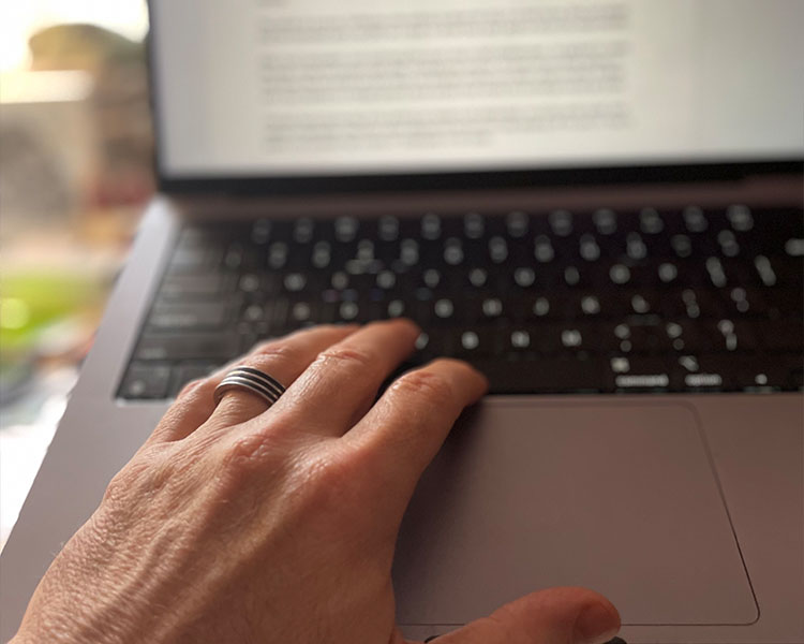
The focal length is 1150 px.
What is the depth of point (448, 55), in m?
0.488
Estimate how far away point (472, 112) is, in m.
0.494
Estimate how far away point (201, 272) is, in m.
0.474
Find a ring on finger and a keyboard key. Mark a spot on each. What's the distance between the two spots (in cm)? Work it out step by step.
Ring on finger: pixel (250, 384), depth ≈ 37.6 cm
Keyboard key: pixel (542, 375), depth ≈ 42.1 cm
Offset across the image ≈ 10.1 cm
Depth offset = 42.1 − 37.6 = 4.5 cm
Total distance = √(offset across the image² + depth offset²) = √(10.1² + 4.5²) = 11.1 cm
